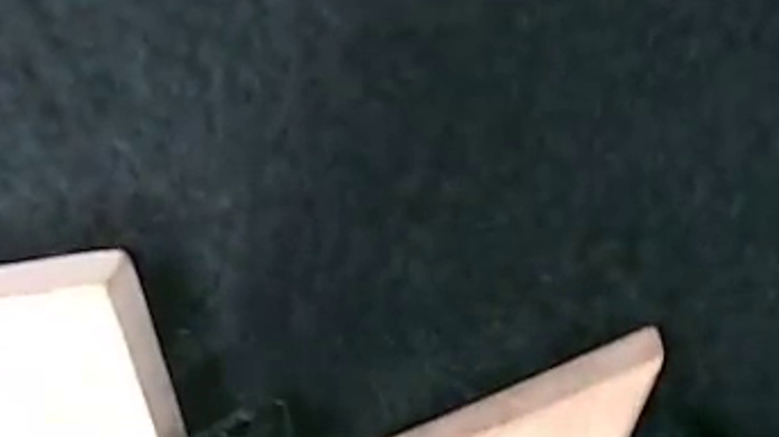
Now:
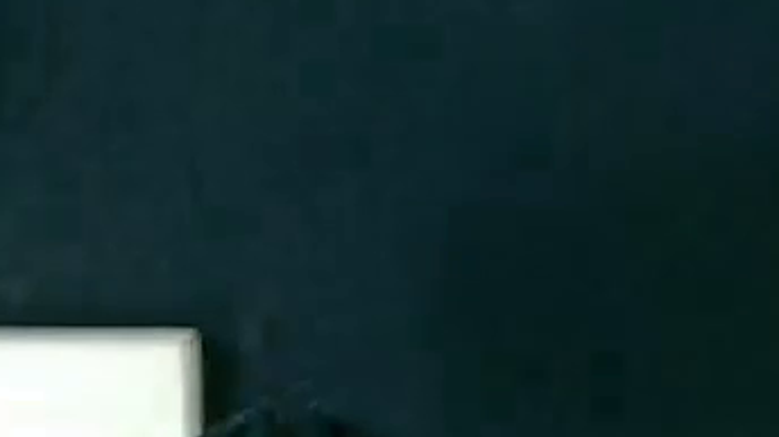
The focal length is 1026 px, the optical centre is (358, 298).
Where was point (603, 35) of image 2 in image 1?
out of view
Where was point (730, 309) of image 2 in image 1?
out of view
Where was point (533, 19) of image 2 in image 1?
out of view
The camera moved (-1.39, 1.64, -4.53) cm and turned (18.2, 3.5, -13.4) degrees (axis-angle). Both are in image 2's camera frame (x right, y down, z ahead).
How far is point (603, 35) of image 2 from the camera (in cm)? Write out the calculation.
Match in image 1: out of view, so can't triangulate
Depth by eye ≈ 13.9 cm
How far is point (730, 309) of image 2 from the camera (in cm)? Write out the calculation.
Match in image 1: out of view, so can't triangulate
Depth by eye ≈ 14.4 cm
